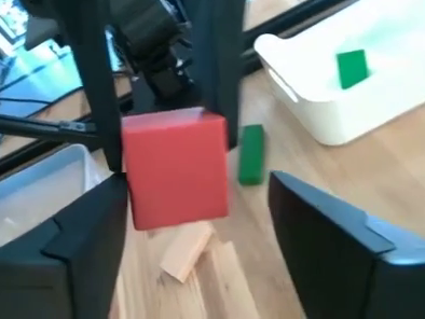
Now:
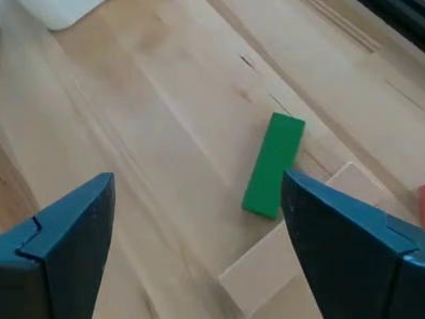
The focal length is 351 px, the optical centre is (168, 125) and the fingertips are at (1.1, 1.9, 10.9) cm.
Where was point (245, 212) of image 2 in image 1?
out of view
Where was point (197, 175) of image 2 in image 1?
out of view
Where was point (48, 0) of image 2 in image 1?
[339, 120]
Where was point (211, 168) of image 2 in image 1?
out of view
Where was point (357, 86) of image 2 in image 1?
out of view
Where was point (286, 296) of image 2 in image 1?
out of view
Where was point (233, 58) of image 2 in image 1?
out of view
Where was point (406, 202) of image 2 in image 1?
out of view
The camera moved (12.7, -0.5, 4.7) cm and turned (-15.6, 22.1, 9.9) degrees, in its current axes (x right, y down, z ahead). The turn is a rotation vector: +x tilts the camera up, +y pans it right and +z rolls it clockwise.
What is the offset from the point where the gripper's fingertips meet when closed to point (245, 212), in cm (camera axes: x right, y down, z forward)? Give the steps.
Same point in image 1: out of view, so can't triangulate
Estimated depth ≈ 25.3 cm
Right of the camera = (x - centre x) * depth / focal length = (245 - 168) * 25.3 / 351 = 5.6 cm
Down from the camera = (y - centre y) * depth / focal length = (212 - 125) * 25.3 / 351 = 6.3 cm
Offset = (right, down, depth) - fingertips = (5.6, 6.3, 25.3) - (1.1, 1.9, 10.9) = (4.5, 4.4, 14.4) cm
Between the fingers? no
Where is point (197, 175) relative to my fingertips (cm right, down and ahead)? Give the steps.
Same point in image 1: out of view, so can't triangulate
Estimated depth ≈ 27.1 cm
Right of the camera = (x - centre x) * depth / focal length = (197 - 168) * 27.1 / 351 = 2.2 cm
Down from the camera = (y - centre y) * depth / focal length = (175 - 125) * 27.1 / 351 = 3.9 cm
Offset = (right, down, depth) - fingertips = (2.2, 3.9, 27.1) - (1.1, 1.9, 10.9) = (1.1, 2.0, 16.2) cm
Between the fingers? no
